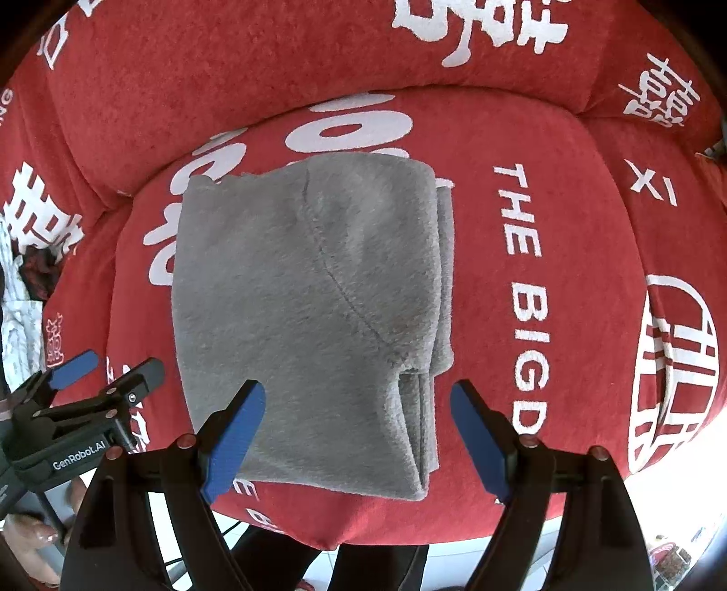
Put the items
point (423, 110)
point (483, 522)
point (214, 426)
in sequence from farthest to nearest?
point (423, 110) > point (483, 522) > point (214, 426)

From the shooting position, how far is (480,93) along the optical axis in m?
0.205

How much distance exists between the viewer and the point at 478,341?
176 mm

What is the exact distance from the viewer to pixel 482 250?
0.603 ft

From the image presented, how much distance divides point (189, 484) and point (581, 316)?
246mm

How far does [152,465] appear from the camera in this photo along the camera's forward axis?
6.9 cm

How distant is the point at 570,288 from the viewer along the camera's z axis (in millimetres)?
164

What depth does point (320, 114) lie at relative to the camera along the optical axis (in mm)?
241

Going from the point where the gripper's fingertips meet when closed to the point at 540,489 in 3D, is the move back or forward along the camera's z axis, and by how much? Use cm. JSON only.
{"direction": "back", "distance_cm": 7.7}

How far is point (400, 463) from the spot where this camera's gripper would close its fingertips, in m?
0.065

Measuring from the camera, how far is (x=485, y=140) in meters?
0.195

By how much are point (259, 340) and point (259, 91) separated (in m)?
0.251

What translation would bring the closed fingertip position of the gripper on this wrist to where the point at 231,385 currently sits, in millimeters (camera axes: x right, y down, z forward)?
(-87, 18, 52)

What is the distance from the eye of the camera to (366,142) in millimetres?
220

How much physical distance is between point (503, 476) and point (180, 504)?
0.094 metres

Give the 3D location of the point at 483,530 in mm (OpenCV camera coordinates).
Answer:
(107, 182, 156)

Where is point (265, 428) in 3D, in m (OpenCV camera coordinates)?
(-0.059, 0.082, 0.172)

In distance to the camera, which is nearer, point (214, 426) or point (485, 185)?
point (214, 426)

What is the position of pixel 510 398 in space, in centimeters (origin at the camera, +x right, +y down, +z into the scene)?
(10.9, 6.2, 16.5)

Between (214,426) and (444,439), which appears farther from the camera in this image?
(444,439)

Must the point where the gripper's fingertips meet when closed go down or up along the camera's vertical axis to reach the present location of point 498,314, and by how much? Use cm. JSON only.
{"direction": "up", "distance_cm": 3.2}

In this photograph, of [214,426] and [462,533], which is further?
[462,533]

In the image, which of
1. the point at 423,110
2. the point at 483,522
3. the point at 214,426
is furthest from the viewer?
the point at 423,110

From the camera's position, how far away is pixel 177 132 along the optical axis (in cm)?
24.4

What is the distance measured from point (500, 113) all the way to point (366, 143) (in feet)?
0.461

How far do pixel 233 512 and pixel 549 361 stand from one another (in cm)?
30.8

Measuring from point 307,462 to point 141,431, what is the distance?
0.787ft
